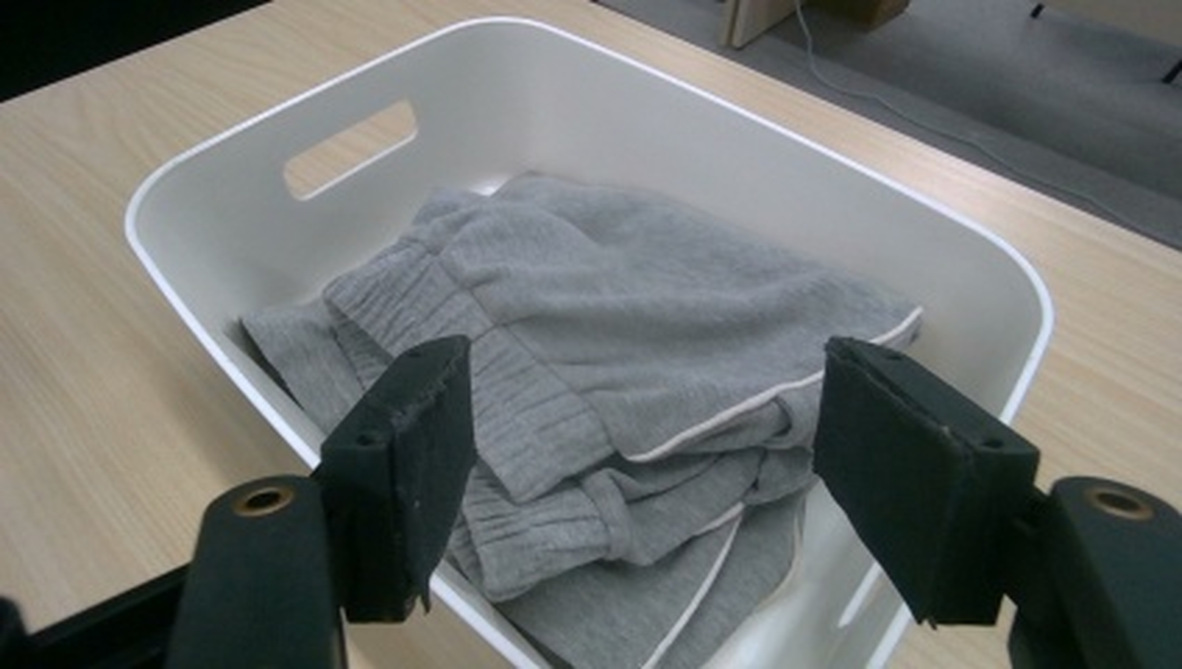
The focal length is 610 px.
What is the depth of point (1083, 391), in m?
0.283
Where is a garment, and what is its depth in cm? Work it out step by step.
Pixel: (656, 319)
Opposite edges: (447, 191), (796, 551)
Size in pixels = √((796 − 447)² + (551 − 191)²) = 501 px
Real size ≈ 20.7 cm
Depth = focal length × real size / size in pixels = 610 × 20.7 / 501 = 25.2 cm
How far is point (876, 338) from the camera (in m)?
0.208
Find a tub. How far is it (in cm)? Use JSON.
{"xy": [210, 182], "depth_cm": 23.5}
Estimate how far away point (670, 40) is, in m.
0.466
